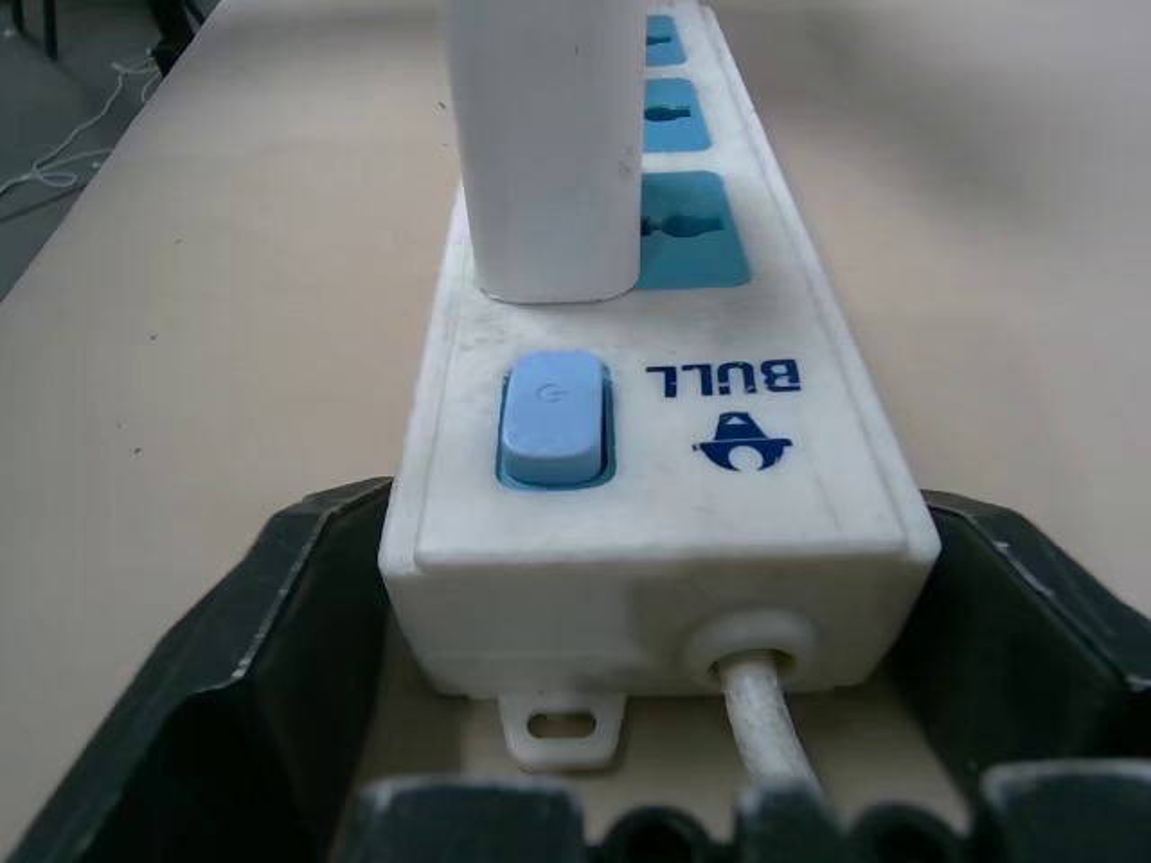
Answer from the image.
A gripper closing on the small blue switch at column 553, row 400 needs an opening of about 1.1 cm.
